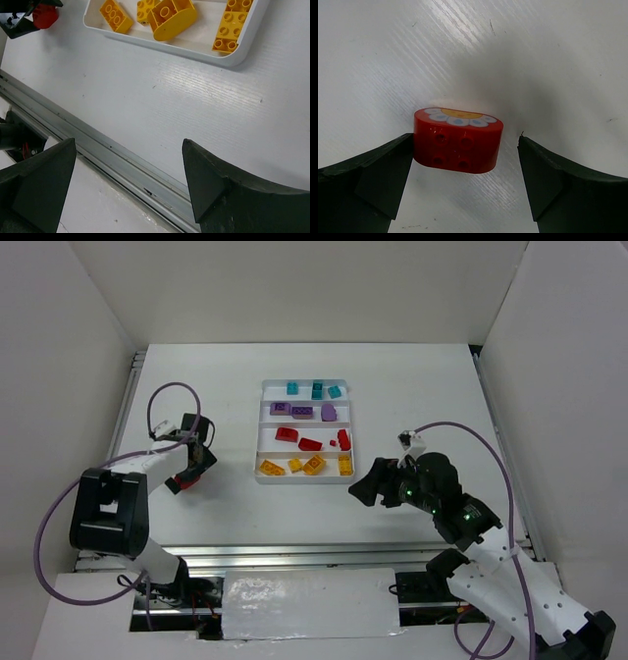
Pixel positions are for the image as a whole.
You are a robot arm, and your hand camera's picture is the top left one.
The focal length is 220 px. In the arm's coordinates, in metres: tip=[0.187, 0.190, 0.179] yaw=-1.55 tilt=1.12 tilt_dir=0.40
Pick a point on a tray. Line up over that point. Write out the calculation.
Tray: at (176, 47)
Spot straight below the gripper: (210, 142)
Offset right in the image ≈ -0.025 m
Offset up in the image ≈ 0.120 m
Image right, in the arm's axes = (cos(yaw), sin(yaw)) = (cos(-1.55), sin(-1.55)) = (0.021, -1.000)
Image up, in the arm's axes = (-sin(yaw), cos(yaw)) = (1.000, 0.021)
Move = offset right × image right + offset up × image up = -0.025 × (0.021, -1.000) + 0.120 × (1.000, 0.021) = (0.119, 0.028) m
New position = tip + move = (0.187, 0.190) + (0.119, 0.028) = (0.306, 0.218) m
Length of the move = √(0.119² + 0.028²) = 0.122 m
Lined up before moving (within 0.02 m)? 0.122 ≥ 0.02, so no
